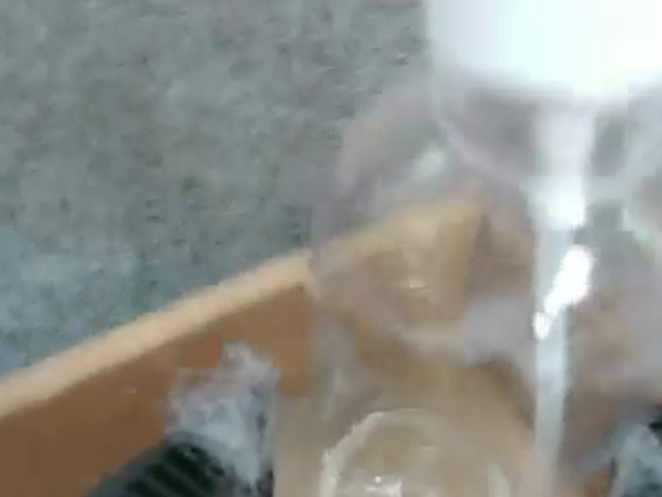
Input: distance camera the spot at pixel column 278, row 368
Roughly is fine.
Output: 141 millimetres.
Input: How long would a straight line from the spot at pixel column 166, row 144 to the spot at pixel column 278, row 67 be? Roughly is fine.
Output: 41 millimetres.
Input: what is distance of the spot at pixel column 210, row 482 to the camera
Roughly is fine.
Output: 105 millimetres.
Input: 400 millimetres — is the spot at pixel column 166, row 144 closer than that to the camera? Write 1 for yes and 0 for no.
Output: 1
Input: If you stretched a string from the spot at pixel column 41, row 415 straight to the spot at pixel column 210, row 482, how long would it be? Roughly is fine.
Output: 30 millimetres.
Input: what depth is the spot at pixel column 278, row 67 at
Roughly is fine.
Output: 217 millimetres.
